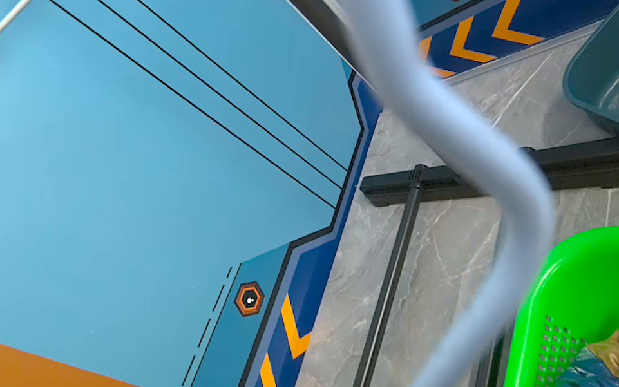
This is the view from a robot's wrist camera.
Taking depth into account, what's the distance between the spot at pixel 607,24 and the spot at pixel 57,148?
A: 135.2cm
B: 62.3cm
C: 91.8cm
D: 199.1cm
B
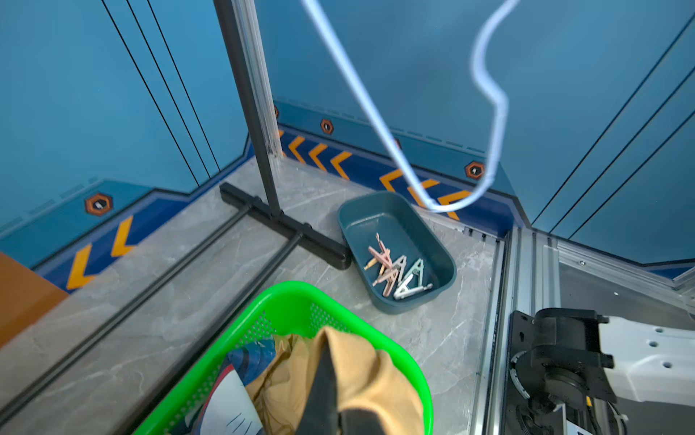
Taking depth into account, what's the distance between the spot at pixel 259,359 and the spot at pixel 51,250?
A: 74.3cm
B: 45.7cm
B
